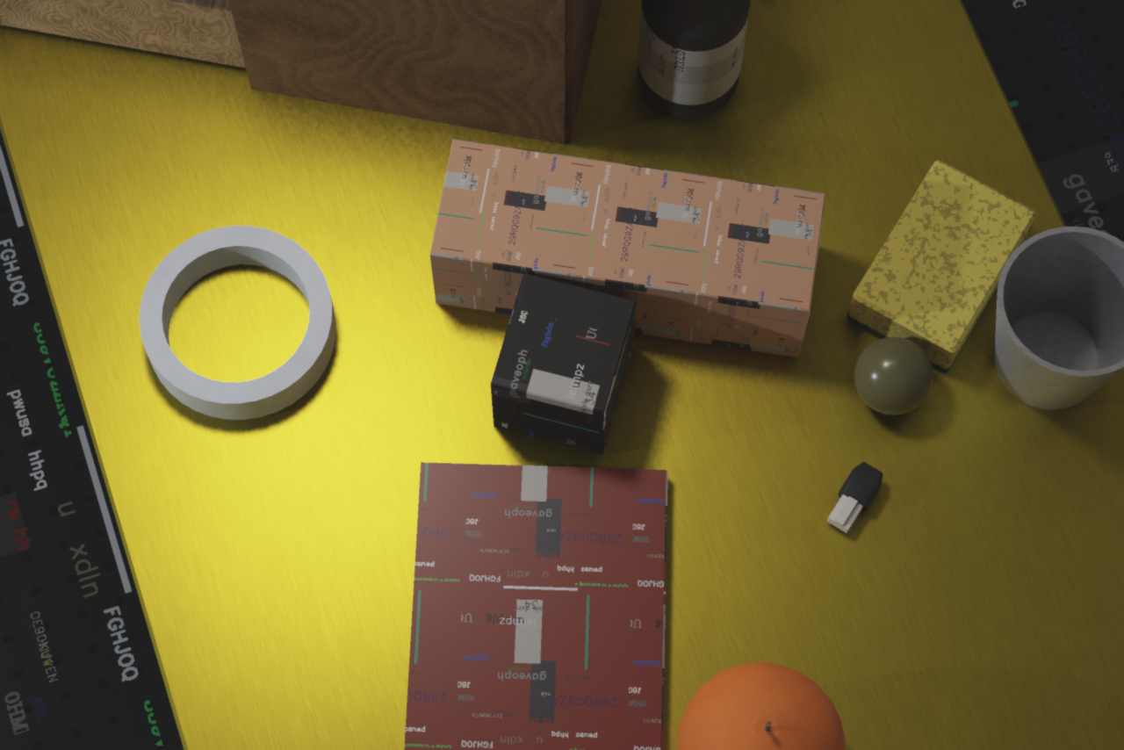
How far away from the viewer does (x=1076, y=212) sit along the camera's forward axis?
221.5 centimetres

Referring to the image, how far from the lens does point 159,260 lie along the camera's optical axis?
1.294 metres

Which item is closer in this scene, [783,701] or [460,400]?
[783,701]

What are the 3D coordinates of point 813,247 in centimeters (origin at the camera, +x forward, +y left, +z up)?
(122.6, -12.6, 6.4)

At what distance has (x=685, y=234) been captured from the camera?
122.9cm

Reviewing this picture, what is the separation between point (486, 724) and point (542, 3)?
0.351 meters

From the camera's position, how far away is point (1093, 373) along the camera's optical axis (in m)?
1.186

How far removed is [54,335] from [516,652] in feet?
3.510

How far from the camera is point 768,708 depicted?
113.4 cm

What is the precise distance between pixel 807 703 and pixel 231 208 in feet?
1.354

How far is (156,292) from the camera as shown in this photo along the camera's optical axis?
1.261m

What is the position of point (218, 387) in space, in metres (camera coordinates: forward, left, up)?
(1.242, 0.175, -0.006)

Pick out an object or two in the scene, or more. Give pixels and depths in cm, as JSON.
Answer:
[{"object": "sponge", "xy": [940, 264], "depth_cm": 125.8}]

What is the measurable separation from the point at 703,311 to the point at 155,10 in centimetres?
33.1

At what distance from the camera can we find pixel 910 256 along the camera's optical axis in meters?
1.259

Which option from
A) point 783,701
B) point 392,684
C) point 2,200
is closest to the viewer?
point 783,701

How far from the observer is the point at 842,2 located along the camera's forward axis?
135.0 centimetres

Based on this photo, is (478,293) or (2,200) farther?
(2,200)
